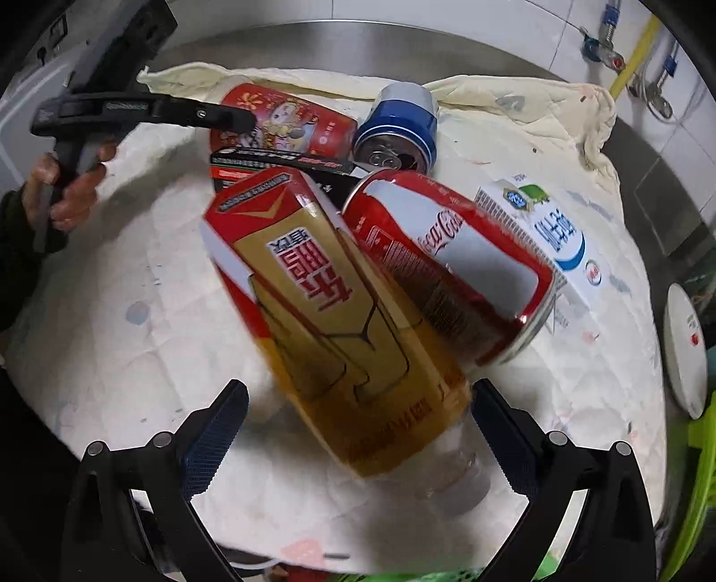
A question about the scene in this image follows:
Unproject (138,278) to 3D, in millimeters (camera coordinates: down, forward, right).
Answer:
(-20, 161, -168)

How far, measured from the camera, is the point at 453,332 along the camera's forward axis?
0.370ft

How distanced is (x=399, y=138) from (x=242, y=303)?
134 millimetres

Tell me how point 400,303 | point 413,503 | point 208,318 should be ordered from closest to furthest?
point 400,303, point 413,503, point 208,318

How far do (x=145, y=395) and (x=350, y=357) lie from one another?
14.3cm

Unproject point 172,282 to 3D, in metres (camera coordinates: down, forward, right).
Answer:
(-0.015, 0.161, -0.130)

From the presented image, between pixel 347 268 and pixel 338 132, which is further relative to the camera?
pixel 338 132

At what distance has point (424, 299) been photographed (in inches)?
4.52

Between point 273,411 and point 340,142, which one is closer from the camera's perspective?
point 273,411

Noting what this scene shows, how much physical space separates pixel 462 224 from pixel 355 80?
30.7 centimetres

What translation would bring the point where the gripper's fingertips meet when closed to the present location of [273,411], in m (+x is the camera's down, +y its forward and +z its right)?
(0.020, 0.003, -0.045)

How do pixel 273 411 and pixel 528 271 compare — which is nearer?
pixel 528 271

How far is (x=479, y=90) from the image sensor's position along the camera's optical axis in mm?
240

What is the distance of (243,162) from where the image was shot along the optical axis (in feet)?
0.48

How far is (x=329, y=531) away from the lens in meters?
0.11

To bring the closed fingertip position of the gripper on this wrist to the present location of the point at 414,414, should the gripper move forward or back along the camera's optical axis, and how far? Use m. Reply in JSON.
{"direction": "back", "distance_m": 0.046}

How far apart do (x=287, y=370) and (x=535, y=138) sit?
431 mm

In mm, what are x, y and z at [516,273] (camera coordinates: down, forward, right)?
(-13, 100, 66)

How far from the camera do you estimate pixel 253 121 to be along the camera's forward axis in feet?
0.46

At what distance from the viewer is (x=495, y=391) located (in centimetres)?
9.1

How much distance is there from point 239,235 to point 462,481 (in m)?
0.16

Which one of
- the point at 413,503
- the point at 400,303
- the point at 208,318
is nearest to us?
the point at 400,303

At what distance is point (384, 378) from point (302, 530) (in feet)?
0.34

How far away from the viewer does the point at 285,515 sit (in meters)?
0.11

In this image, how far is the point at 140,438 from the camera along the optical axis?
11.6cm

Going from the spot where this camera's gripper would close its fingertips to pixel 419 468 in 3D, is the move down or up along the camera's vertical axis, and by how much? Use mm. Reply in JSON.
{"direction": "down", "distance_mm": 49}

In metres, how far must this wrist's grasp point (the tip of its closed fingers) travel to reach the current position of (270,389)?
0.05
